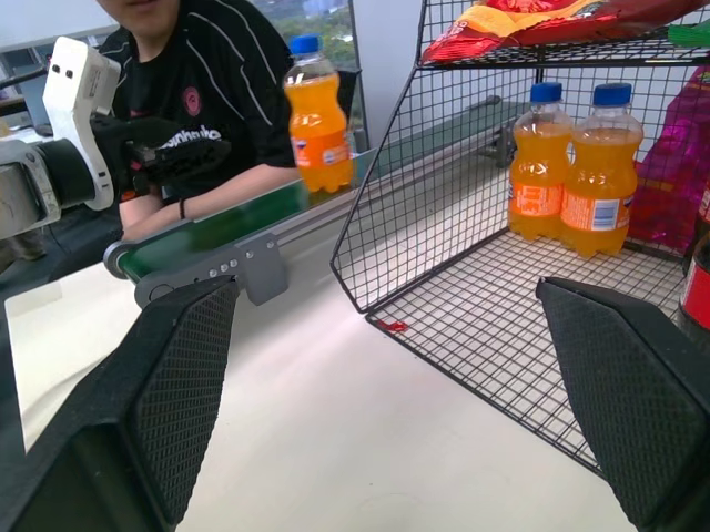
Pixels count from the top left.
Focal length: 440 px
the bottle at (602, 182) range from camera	0.393 m.
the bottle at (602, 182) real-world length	0.157 m.
